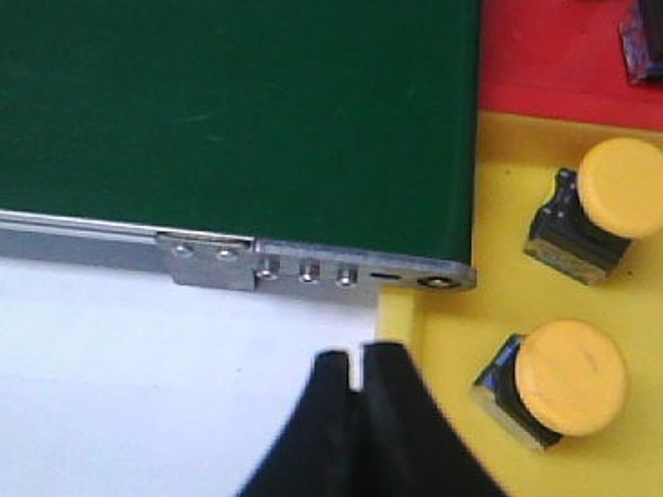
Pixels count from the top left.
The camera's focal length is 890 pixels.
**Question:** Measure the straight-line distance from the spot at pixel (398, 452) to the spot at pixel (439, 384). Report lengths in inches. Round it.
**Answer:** Around 11 in.

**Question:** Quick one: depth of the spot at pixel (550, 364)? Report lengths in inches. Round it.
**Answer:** Maybe 12 in.

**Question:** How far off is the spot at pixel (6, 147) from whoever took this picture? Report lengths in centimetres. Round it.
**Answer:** Roughly 31 cm.

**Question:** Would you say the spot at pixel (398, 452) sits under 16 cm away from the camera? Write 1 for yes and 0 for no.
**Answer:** 1

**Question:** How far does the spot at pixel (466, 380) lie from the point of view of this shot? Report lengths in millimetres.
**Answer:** I'd estimate 373 mm.

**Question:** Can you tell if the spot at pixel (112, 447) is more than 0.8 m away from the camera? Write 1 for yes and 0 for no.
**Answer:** 0

